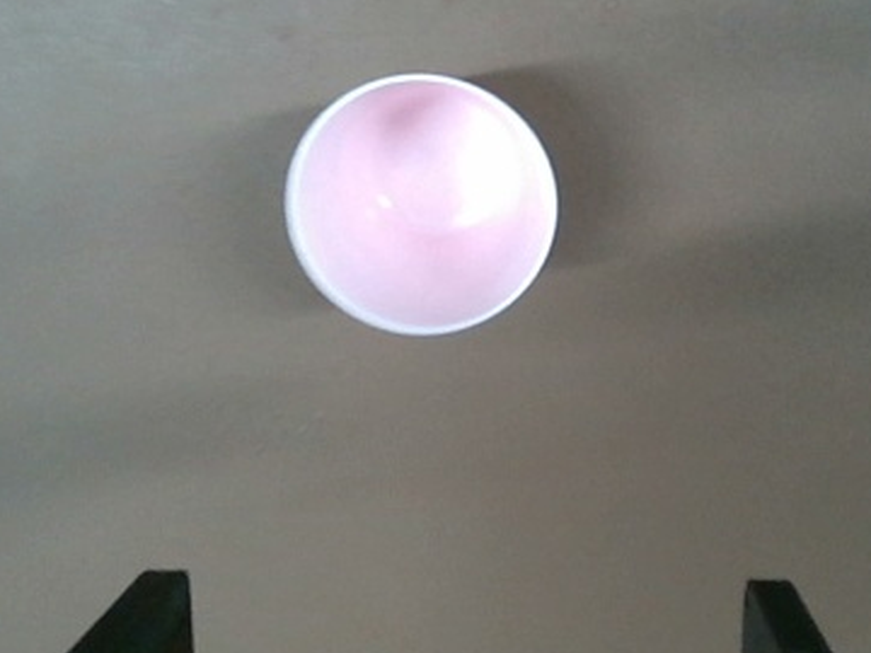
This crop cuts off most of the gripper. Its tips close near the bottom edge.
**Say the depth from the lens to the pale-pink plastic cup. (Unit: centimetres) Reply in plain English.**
The pale-pink plastic cup has a depth from the camera of 35.3 centimeters.

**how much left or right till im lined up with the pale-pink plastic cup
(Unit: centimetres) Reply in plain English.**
The left-right offset of the pale-pink plastic cup with respect to the end effector is 3.1 centimeters left.

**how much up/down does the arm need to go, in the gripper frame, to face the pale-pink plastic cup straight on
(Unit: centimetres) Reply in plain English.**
According to the wrist camera, the pale-pink plastic cup sits relative to the claw's center line at 7.6 centimeters up.

